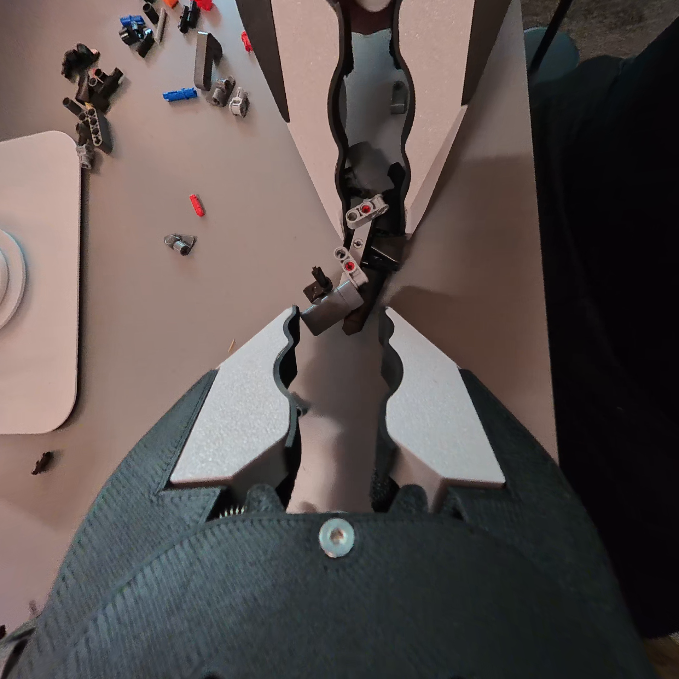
| the point at [179, 408]-to-point at [331, 384] depth gap | 9cm |
| dist the point at [366, 297] to the point at [8, 270] | 27cm |
| nearer of the point at [119, 273] and the point at [366, 297] | the point at [366, 297] |
| the point at [563, 239] camera distance | 20cm |
| the point at [32, 310] depth estimate | 21cm |
| 3D dist the point at [331, 384] to the point at [119, 273] | 17cm |
| 3D dist the point at [32, 310] to the point at [179, 408] | 23cm |
| the point at [8, 270] observed depth | 21cm |
